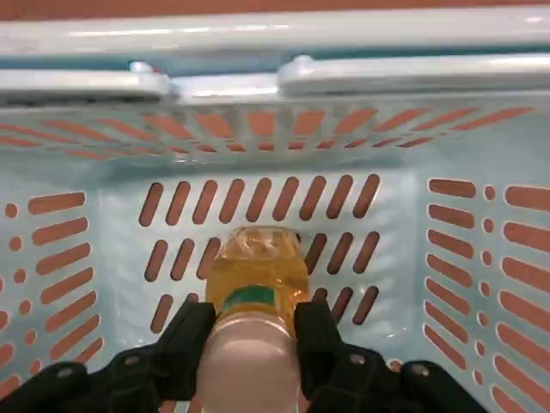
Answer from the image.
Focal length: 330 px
- Work out whether the white cap near (x=248, y=365) or point (x=500, y=337) is the more distant one.
- point (x=500, y=337)
- How far apart, point to point, are point (x=344, y=279) and the white cap near (x=248, y=365)?
- 18.5 cm
- Which of these is closer to the viewer: point (x=57, y=338) or point (x=430, y=235)?
- point (x=57, y=338)
- Point (x=64, y=270) and point (x=430, y=235): distance?
- 26.5 cm
- Depth check: is point (x=399, y=255) in front of point (x=64, y=270) from the camera's point of view?
- no
- What depth would a depth sensor at the camera report for point (x=344, y=279)?
- 28.1 cm
- Need depth of point (x=471, y=231) from the camera.
- 20.5 cm
- How far does point (x=500, y=337) sit from point (x=57, y=338)?
- 27.4 cm
